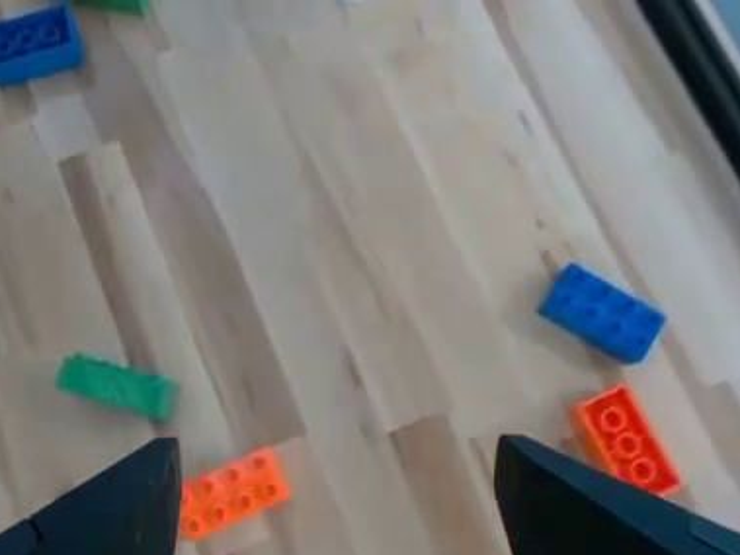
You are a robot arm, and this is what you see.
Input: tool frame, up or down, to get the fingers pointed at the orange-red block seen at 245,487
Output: down
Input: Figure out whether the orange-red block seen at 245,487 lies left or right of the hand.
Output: left
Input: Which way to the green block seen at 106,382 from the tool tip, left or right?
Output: left
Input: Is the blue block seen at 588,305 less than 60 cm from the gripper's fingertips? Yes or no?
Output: Yes.
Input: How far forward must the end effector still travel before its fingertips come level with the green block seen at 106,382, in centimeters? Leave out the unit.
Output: 24.8
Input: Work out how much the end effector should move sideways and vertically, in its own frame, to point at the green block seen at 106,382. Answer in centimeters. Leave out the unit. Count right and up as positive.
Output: (-11.7, -9.1)
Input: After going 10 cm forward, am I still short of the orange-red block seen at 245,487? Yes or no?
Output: Yes.
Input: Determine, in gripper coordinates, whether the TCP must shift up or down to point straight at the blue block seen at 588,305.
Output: down
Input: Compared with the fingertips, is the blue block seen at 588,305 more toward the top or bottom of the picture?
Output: Top.
